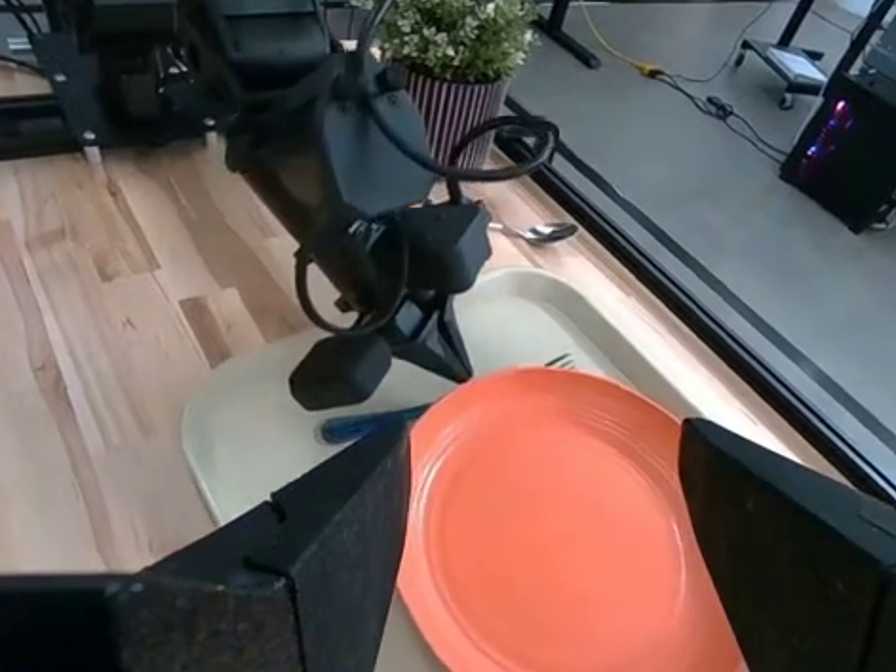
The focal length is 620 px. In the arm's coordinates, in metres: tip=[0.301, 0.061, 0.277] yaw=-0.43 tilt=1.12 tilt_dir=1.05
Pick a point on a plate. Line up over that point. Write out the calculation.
Plate: at (556, 583)
Spot straight below the gripper: below the image
Error right in the image ≈ 0.091 m
Error up in the image ≈ 0.101 m
Image right, in the arm's axes = (cos(yaw), sin(yaw)) = (cos(-0.43), sin(-0.43)) = (0.909, -0.417)
Image up, in the arm's axes = (-sin(yaw), cos(yaw)) = (0.417, 0.909)
Move = error right * image right + error up * image up = 0.091 * (0.909, -0.417) + 0.101 * (0.417, 0.909) = (0.125, 0.054) m
Target = tip + move = (0.301, 0.061) + (0.125, 0.054) = (0.426, 0.115) m
Distance to move = sqrt(0.125^2 + 0.054^2) = 0.136 m
Lined up before the move (within 0.02 m)? 0.136 >= 0.02, so no
